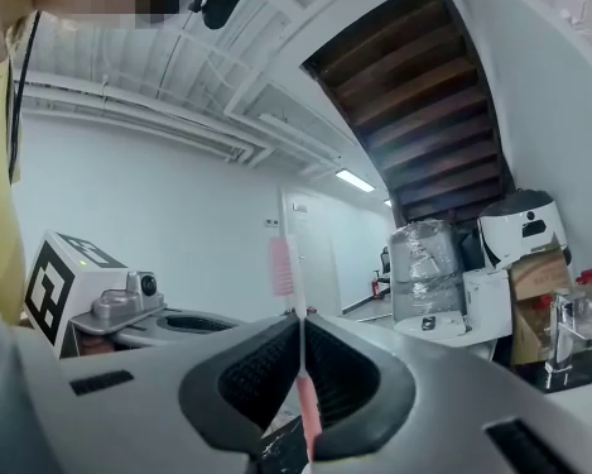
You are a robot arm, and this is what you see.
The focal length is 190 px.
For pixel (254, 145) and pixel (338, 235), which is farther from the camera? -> That's pixel (338, 235).
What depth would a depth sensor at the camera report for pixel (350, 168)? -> I'd estimate 3.19 meters.
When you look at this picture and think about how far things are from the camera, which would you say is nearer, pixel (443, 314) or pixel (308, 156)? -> The nearer one is pixel (443, 314).
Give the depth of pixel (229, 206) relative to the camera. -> The depth is 2.14 meters.
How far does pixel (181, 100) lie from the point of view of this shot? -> The depth is 1.55 meters.
